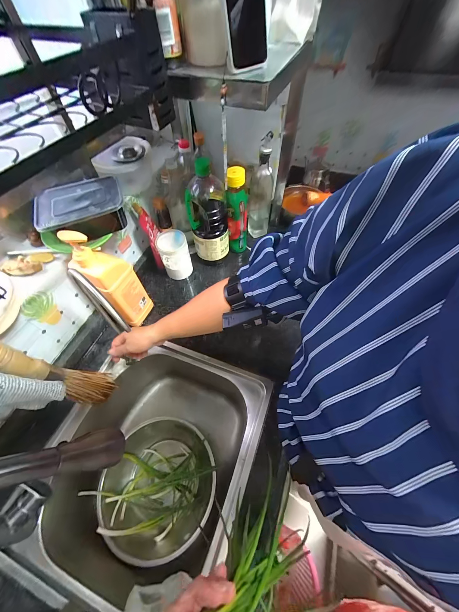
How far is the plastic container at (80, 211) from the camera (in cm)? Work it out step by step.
Endpoints: (33, 220), (123, 202)
Actual span ≈ 19.2 cm
Apparent span = sqrt((123 - 33)^2 + (220 - 202)^2) = 92 px
Focal length ≈ 230 px
Depth = focal length * actual span / apparent span = 230 * 19.2 / 92 = 48.0 cm
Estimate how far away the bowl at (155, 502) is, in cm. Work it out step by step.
Endpoints: (155, 418), (155, 567)
Actual span ≈ 37.0 cm
Apparent span = 567 - 418 = 149 px
Depth = focal length * actual span / apparent span = 230 * 37.0 / 149 = 57.1 cm
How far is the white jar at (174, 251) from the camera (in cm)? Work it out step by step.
Endpoints: (167, 230), (184, 279)
Actual span ≈ 15.5 cm
Apparent span = sqrt((184 - 167)^2 + (279 - 230)^2) = 52 px
Depth = focal length * actual span / apparent span = 230 * 15.5 / 52 = 68.6 cm
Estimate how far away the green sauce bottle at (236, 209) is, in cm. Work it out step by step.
Endpoints: (237, 165), (237, 253)
Actual span ≈ 25.8 cm
Apparent span = 253 - 165 = 88 px
Depth = focal length * actual span / apparent span = 230 * 25.8 / 88 = 67.4 cm
